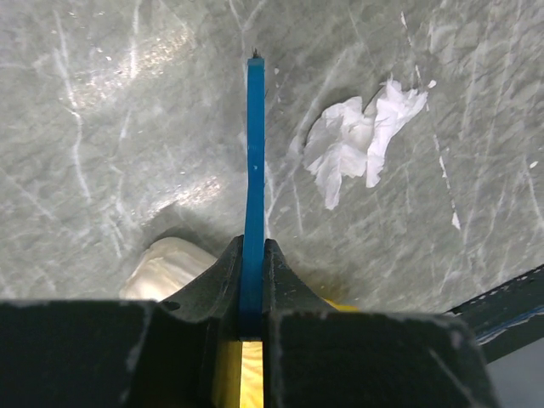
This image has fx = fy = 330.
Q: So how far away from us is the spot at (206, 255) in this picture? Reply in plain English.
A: The camera is separated from the spot at (206, 255) by 277 mm.
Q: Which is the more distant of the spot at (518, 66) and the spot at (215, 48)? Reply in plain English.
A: Looking at the spot at (518, 66) and the spot at (215, 48), the one further back is the spot at (518, 66).
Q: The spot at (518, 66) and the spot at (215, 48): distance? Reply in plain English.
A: The vector from the spot at (518, 66) to the spot at (215, 48) has a length of 247 mm.
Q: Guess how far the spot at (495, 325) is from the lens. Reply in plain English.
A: From where the picture was taken, the spot at (495, 325) is about 399 mm away.
